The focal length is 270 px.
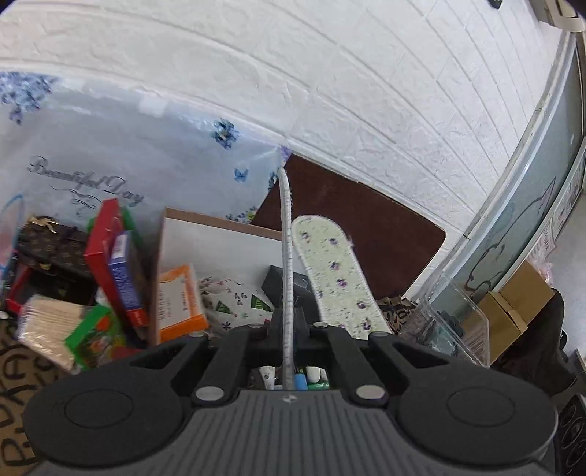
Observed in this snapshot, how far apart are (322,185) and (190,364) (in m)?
0.341

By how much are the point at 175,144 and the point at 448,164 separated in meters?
0.538

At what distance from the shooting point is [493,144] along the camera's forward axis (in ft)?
1.721

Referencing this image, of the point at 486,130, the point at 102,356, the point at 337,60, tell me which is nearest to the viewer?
the point at 102,356

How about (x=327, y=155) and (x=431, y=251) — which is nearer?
(x=327, y=155)

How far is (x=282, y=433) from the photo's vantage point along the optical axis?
46 millimetres

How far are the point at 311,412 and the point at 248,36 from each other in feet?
1.133

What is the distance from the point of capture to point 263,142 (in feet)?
1.023

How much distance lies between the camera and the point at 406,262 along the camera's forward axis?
58.3cm

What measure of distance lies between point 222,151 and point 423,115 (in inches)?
14.05

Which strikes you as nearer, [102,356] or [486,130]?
[102,356]

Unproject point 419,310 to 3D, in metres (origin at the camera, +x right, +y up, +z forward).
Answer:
(0.270, -0.130, 0.510)

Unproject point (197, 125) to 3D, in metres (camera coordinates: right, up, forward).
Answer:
(-0.102, 0.136, 0.268)

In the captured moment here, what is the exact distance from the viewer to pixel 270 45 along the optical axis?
259mm

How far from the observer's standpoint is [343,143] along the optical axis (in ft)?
1.269

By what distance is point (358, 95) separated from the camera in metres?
0.342

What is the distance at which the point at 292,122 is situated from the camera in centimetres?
33.8

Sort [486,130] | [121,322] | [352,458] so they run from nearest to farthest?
1. [352,458]
2. [121,322]
3. [486,130]

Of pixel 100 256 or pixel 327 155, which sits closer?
pixel 100 256

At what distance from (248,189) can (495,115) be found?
62.3 cm

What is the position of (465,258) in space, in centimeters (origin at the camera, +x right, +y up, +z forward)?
(58.3, -3.6, 76.5)

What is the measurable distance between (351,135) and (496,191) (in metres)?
0.604

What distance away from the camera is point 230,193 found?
33.6cm
